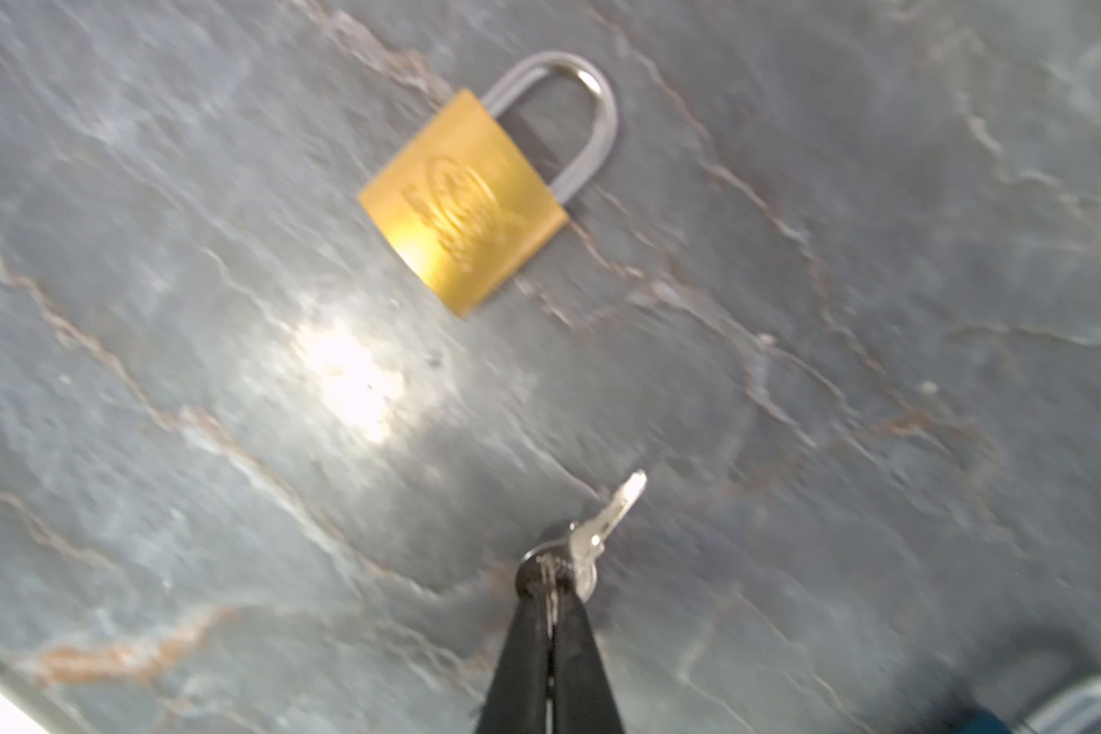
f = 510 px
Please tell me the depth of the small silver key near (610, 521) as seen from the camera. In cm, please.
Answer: 10 centimeters or so.
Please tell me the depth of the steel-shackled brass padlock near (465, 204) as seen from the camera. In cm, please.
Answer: 8 centimeters or so.
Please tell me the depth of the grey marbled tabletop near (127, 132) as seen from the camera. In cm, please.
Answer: 9 centimeters or so.
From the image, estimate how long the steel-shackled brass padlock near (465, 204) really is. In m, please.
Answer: 0.05 meters end to end.
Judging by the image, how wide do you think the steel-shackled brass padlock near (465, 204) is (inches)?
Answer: Best guess: 1 inch.
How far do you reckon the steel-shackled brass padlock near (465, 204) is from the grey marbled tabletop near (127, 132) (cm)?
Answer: Roughly 6 centimeters.
